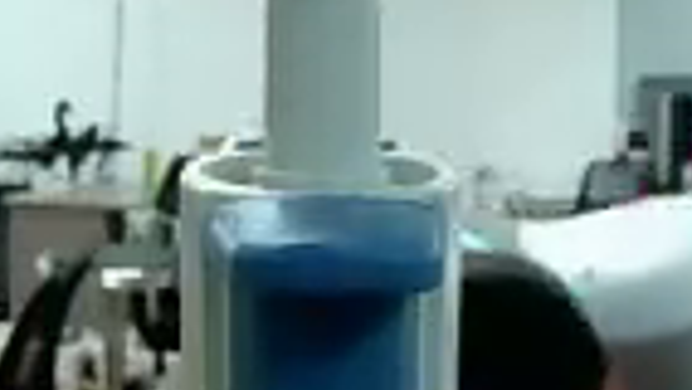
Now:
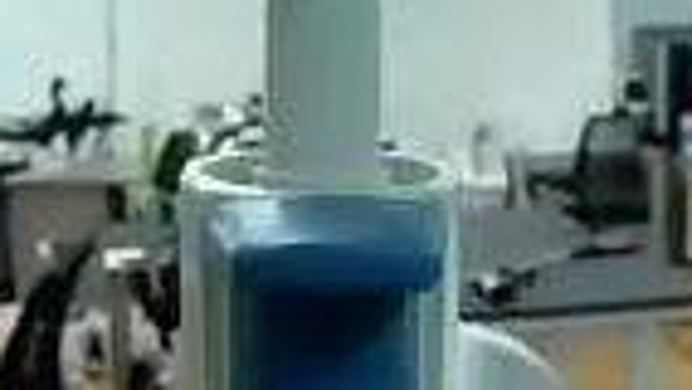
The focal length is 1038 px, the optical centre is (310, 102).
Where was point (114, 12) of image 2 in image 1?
[121, 39]
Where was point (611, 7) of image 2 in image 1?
[617, 54]
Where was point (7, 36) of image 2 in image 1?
[13, 57]
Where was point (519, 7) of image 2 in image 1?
[525, 51]
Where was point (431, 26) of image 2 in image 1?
[437, 67]
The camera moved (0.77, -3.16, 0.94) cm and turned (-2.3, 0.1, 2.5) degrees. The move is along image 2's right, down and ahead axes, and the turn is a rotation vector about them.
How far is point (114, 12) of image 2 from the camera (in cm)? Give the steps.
In image 1: (121, 39)
Lens distortion: small
Without the rotation = (121, 39) rotated by (2.3, -0.1, -2.5) degrees = (115, 5)
Parallax in y = 5 − 12 = -7 px, too small to triangulate
Estimated depth ≈ 540.3 cm
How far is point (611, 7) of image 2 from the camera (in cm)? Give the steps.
In image 1: (617, 54)
Lens distortion: too large to triangulate
Estimated depth ≈ 534.2 cm
